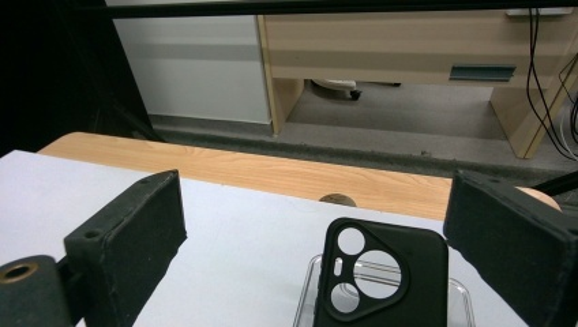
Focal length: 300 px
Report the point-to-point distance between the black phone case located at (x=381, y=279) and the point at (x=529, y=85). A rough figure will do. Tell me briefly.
Approximately 4 feet.
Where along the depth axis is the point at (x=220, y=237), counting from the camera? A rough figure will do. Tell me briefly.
1 foot or so.
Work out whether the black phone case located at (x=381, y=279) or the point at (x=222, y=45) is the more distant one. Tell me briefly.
The point at (x=222, y=45) sits farther back.
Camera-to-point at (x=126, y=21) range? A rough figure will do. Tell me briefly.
Roughly 5 feet from the viewpoint.
